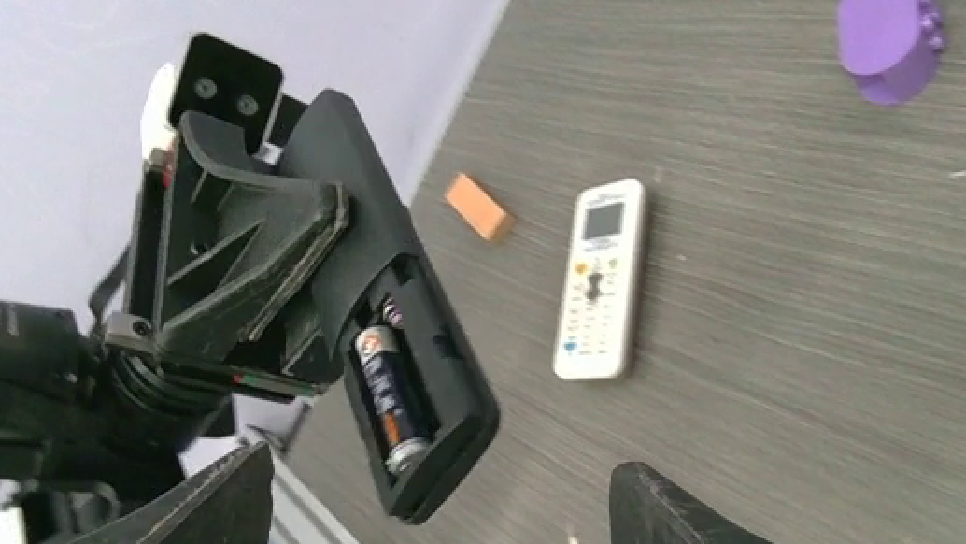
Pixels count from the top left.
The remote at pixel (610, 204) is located 40.7 cm from the end effector's fingertips.
